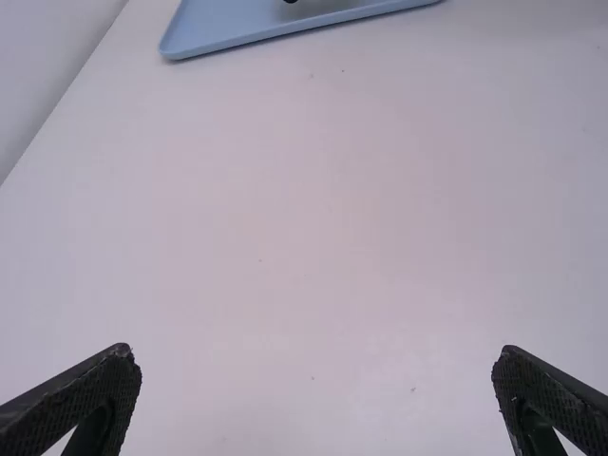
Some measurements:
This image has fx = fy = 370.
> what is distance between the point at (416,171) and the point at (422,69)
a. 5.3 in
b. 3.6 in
a
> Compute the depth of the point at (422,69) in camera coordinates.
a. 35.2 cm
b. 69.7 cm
a
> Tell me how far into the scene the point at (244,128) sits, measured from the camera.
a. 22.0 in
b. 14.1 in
b
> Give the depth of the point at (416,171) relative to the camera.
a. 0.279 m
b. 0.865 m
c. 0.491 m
a
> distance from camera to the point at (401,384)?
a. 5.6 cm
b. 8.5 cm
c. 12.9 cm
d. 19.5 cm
d
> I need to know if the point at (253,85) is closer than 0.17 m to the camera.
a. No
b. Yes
a
